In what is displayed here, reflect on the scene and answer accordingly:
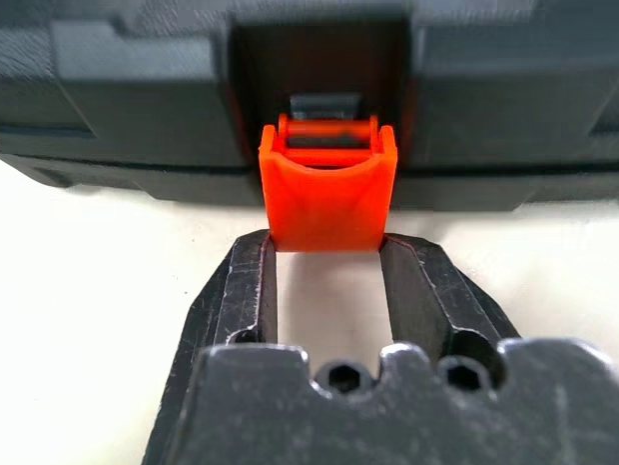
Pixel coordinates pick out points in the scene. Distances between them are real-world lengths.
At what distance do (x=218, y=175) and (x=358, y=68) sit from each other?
0.041 m

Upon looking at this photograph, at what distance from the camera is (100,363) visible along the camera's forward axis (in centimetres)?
10.8

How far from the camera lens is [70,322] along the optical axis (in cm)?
11.4

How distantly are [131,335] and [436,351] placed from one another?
8.5 centimetres

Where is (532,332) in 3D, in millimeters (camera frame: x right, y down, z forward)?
(55, 25, 98)

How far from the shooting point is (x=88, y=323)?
0.113 m

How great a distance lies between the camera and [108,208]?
128mm

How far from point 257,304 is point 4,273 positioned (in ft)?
0.344

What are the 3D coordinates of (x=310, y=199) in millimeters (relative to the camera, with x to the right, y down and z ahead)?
(0, -7, 82)

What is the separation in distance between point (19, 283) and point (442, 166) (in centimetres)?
12.8

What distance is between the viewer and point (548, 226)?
0.352ft

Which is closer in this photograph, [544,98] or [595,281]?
[544,98]

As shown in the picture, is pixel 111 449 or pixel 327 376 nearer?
pixel 327 376

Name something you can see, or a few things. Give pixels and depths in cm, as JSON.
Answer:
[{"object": "orange latch", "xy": [328, 190], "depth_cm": 8.0}]

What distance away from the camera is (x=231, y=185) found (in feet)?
0.322

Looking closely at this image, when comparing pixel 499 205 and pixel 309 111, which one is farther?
pixel 499 205

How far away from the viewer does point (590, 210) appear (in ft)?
0.354

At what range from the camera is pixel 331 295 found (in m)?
0.113
